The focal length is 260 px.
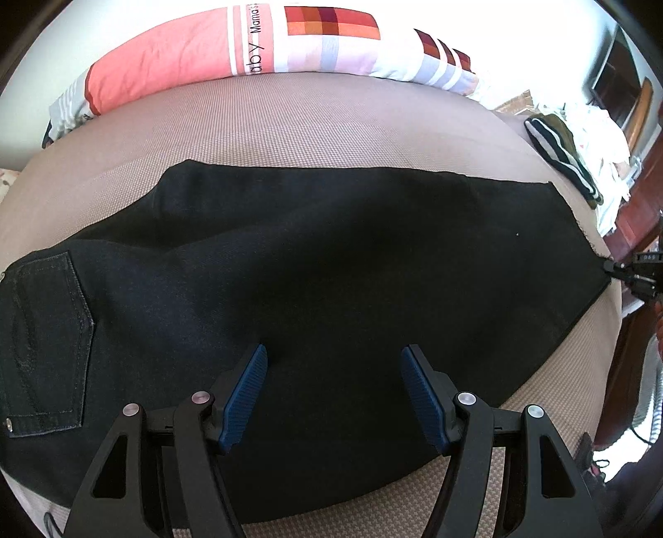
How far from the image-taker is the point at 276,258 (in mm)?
139

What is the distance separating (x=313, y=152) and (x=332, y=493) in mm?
253

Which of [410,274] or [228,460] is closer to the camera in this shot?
[228,460]

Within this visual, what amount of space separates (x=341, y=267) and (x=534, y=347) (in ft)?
0.52

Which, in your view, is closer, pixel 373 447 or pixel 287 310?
pixel 373 447

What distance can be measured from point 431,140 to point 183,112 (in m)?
0.33

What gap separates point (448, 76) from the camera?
40.2 cm

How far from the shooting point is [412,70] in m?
0.38

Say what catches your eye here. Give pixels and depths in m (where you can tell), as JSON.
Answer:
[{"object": "striped garment", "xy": [560, 153]}, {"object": "patterned pillow", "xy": [257, 50]}, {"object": "bed", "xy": [332, 124], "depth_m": 0.252}, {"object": "black pants", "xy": [332, 265], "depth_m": 0.147}]

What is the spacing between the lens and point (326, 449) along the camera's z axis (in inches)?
3.91

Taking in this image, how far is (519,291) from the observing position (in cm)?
16.7

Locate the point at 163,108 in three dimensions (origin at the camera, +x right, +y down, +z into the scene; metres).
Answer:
(-0.250, -0.252, 0.249)

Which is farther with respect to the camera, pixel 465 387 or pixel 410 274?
pixel 410 274

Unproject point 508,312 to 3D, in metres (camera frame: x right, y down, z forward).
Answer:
(0.130, 0.024, 0.155)

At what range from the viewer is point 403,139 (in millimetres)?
261

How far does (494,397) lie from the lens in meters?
0.12

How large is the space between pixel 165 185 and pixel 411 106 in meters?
0.38

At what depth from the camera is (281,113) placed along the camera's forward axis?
0.832ft
